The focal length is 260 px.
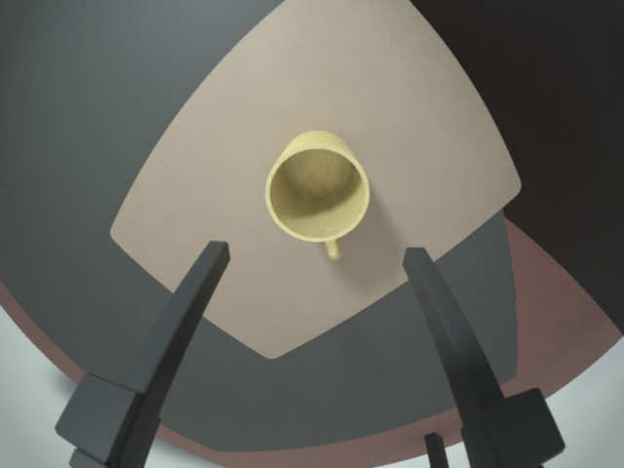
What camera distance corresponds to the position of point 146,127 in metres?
0.227

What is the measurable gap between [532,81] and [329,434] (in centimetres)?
102.6

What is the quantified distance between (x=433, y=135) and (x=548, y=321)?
6.734 ft

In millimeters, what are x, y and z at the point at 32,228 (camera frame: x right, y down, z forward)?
(-528, -10, 293)

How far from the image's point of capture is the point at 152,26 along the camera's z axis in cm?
17.4

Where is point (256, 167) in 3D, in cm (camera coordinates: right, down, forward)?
(-5.4, -6.5, 24.7)

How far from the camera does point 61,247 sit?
1.009ft

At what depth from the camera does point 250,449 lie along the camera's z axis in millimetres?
714

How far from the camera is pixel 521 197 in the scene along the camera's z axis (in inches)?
27.96

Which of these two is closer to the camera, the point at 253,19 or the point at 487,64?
the point at 253,19

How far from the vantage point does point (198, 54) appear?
19.4cm

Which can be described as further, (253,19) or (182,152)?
(182,152)

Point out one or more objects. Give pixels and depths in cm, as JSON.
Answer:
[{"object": "mug", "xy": [318, 190], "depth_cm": 25.3}]

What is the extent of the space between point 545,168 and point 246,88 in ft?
2.460

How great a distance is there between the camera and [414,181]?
250mm

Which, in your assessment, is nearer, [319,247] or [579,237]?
[319,247]

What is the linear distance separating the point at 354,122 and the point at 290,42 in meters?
0.096

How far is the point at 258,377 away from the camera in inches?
16.89
